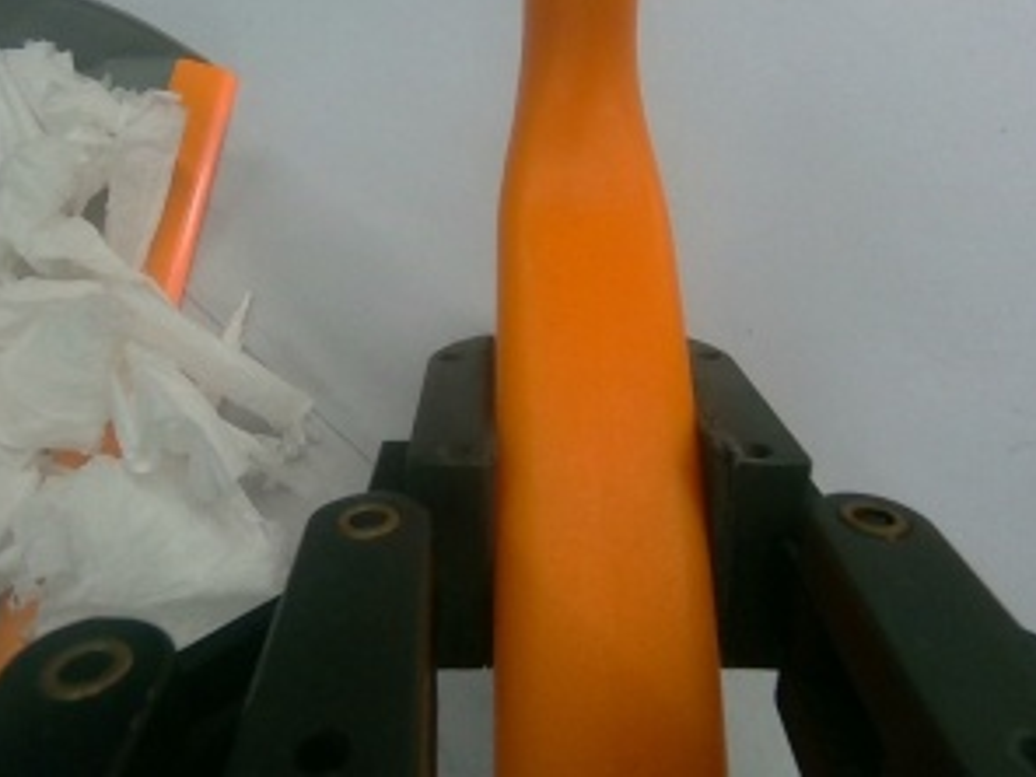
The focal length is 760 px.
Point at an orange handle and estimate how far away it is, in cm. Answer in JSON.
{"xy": [607, 645], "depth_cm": 7.3}
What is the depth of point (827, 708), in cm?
6.8
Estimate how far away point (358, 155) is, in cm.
21.4
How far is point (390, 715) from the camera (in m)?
0.049
